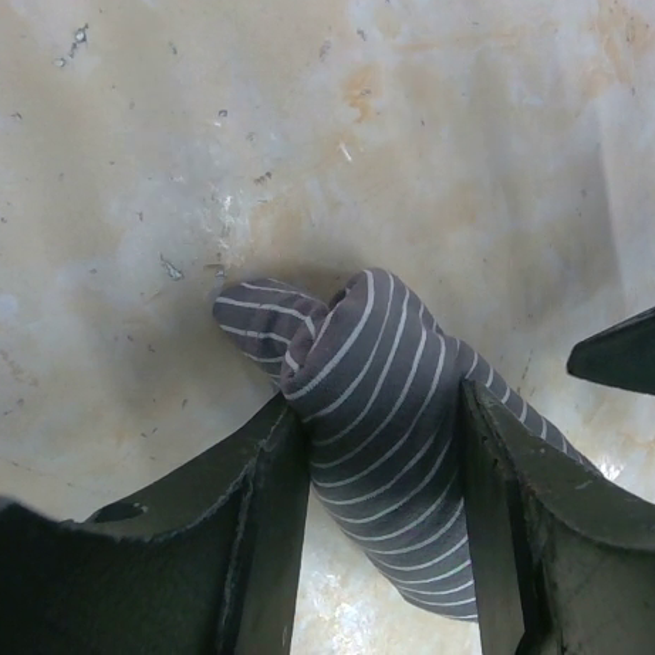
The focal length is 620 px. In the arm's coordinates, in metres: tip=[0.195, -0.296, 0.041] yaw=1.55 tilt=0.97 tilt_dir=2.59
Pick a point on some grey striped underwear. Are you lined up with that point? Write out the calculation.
Grey striped underwear: pixel (367, 367)
Where the gripper would land if lowered vertically: (383, 393)
Offset right in the image ≈ -0.015 m
Offset up in the image ≈ 0.010 m
Image right, in the arm's axes = (cos(yaw), sin(yaw)) = (cos(1.55), sin(1.55)) = (0.021, 1.000)
Image up, in the arm's axes = (-sin(yaw), cos(yaw)) = (-1.000, 0.021)
Move = offset right × image right + offset up × image up = -0.015 × (0.021, 1.000) + 0.010 × (-1.000, 0.021) = (-0.010, -0.015) m
Goal = tip + move = (0.195, -0.296) + (-0.010, -0.015) = (0.185, -0.311) m
Length of the move = √((-0.010)² + (-0.015)²) = 0.018 m
Lined up (within 0.02 m)? 0.018 < 0.02, so yes
